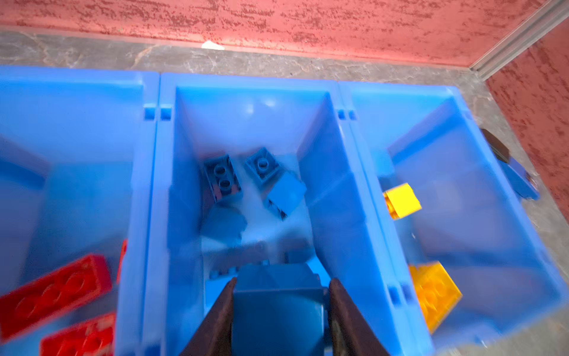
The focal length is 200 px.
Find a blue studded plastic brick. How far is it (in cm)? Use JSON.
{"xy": [277, 308], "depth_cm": 7.9}
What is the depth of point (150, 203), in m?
0.12
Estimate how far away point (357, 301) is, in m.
0.15
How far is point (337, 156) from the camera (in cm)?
17.4
